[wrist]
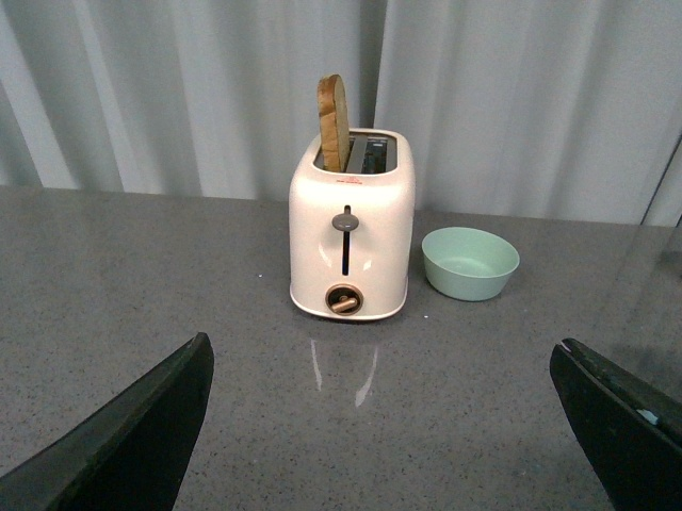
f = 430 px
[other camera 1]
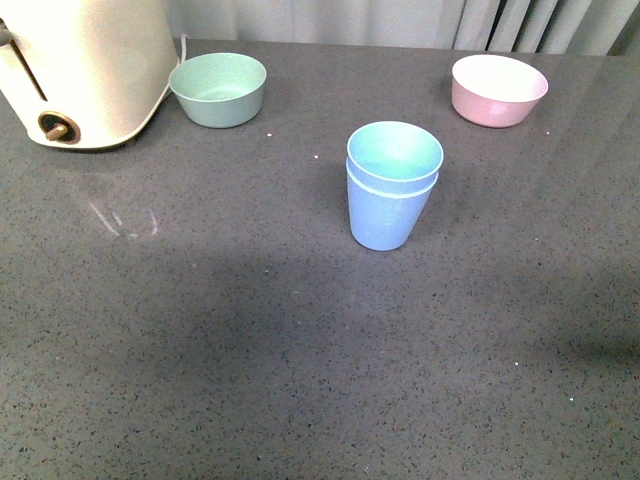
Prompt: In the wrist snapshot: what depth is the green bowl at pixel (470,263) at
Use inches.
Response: 23.1

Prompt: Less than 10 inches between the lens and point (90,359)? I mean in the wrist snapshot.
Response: No

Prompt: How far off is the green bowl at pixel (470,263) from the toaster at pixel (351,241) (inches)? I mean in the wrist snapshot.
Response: 9.7

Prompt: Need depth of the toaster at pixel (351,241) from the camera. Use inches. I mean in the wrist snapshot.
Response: 16.1

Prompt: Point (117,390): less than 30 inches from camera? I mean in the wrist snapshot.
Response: Yes

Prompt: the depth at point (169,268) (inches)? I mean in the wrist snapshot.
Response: 22.6

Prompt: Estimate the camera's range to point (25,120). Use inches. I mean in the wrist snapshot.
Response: 28.2

